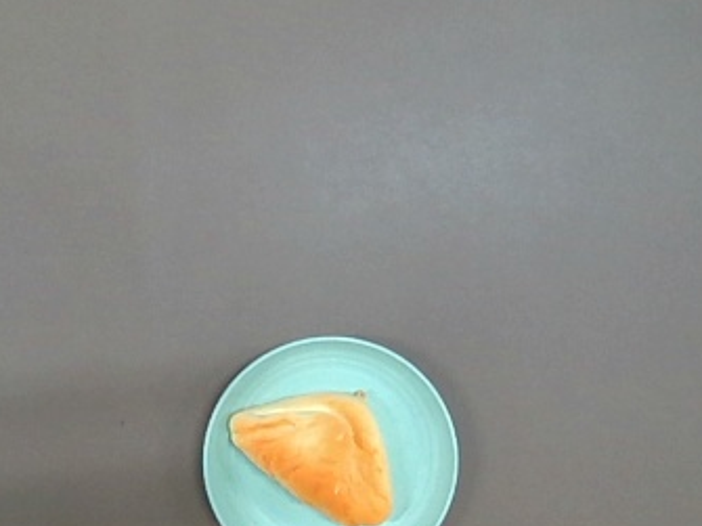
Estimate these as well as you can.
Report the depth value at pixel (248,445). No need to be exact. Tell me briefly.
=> Estimated at 613 mm.
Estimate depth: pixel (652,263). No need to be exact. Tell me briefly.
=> Roughly 659 mm.
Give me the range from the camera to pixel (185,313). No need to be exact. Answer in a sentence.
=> I'd say 636 mm.
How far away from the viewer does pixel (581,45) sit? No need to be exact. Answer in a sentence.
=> It's 653 mm away.
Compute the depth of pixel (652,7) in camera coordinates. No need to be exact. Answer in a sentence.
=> The camera is 656 mm from pixel (652,7).
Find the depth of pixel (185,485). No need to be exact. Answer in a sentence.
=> The depth is 638 mm.
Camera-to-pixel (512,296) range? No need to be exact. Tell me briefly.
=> About 652 mm from the camera.
